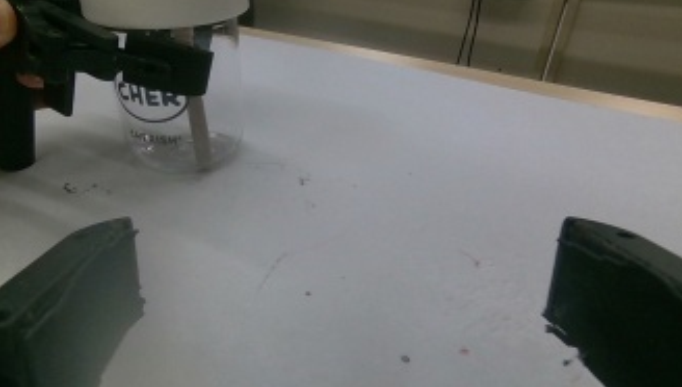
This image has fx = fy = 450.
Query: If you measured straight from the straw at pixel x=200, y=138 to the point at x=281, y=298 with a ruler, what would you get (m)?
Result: 0.111m.
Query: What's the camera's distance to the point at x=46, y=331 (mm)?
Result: 59mm.
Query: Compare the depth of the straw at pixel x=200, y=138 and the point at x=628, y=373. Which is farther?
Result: The straw at pixel x=200, y=138.
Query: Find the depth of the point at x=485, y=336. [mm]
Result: 172mm.
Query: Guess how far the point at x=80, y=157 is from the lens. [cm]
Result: 26.9cm.
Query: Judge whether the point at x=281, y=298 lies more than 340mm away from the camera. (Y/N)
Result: N.
